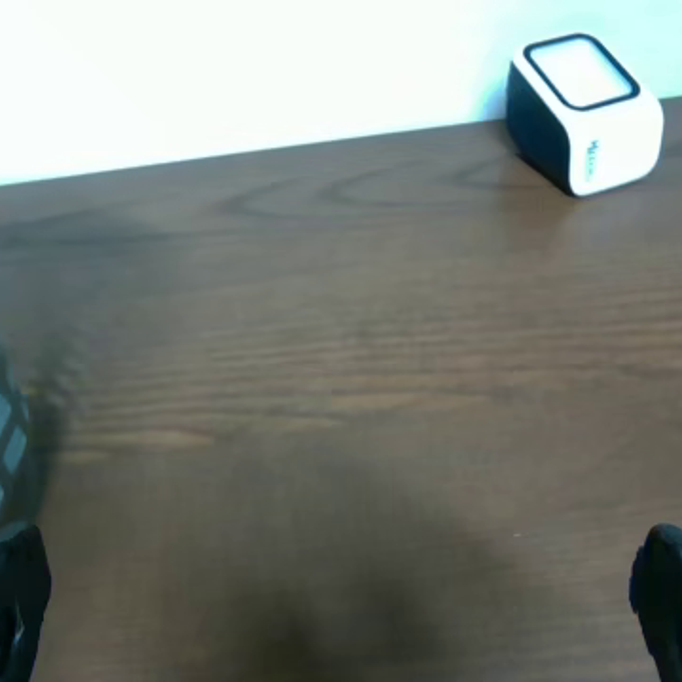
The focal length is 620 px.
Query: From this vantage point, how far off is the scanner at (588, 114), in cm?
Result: 45.0 cm.
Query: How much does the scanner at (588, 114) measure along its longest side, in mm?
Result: 139 mm.
